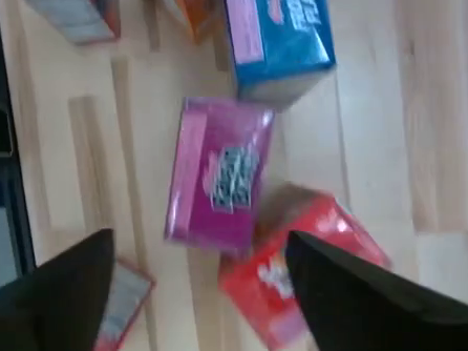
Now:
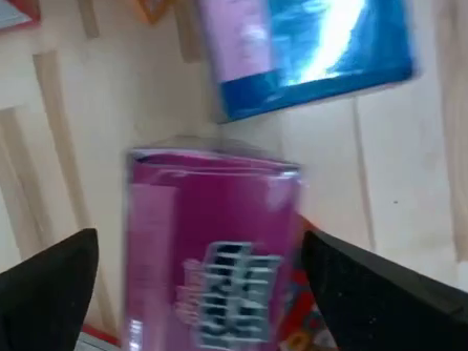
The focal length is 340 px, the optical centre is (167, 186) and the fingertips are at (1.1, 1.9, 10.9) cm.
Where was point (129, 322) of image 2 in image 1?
[174, 194]
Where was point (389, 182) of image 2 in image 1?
[364, 171]
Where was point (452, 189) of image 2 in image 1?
[412, 179]
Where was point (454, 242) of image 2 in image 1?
[413, 219]
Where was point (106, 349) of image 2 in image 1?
[138, 277]
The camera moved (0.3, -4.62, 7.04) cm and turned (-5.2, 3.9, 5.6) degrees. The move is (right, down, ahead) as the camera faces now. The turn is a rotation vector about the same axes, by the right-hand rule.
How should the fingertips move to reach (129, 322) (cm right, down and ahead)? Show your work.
In image 1: (174, 194)
Lens distortion: small
Corrected for the turn = (174, 194) rotated by (5.2, -3.9, -5.6) degrees = (150, 164)
Disparity in y = 164 - 322 = -158 px
Pixels from centre = 164 - 186 = -22 px
Depth = (focal length × move down - pixels from centre × move ahead) / disparity = (340 × (-4.62) - (-22) × 7.04) / (-158) = (-1570.8 - (-154.88)) / (-158) = -1415.92 / (-158) = 9.0 cm
Right of the camera = (x - centre x) × depth / focal length = (129 - 167) × 9.0 / 340 = -1.0 cm
Down from the camera = (y - centre y) × depth / focal length = (322 - 186) × 9.0 / 340 = 3.6 cm
From the fingertips = (right, down, depth) - fingertips = (-1.0, 3.6, 9.0) - (1.1, 1.9, 10.9) = (-2.1, 1.7, -1.9) cm
Would the fingertips close on that exact spot? maybe
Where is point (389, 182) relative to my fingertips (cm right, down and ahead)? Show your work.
In image 1: (364, 171)
Lens distortion: small
Corrected for the turn = (364, 171) rotated by (5.2, -3.9, -5.6) degrees = (332, 123)
Disparity in y = 123 - 182 = -59 px
Pixels from centre = 123 - 186 = -63 px
Depth = (focal length × move down - pixels from centre × move ahead) / disparity = (340 × (-4.62) - (-63) × 7.04) / (-59) = (-1570.8 - (-443.52)) / (-59) = -1127.28 / (-59) = 19.1 cm
Right of the camera ≈ 12.6 cm
Down from the camera ≈ -0.2 cm
From the fingertips = (right, down, depth) - fingertips = (12.6, -0.2, 19.1) - (1.1, 1.9, 10.9) = (11.5, -2.1, 8.2) cm
Would the fingertips close on that exact spot? no
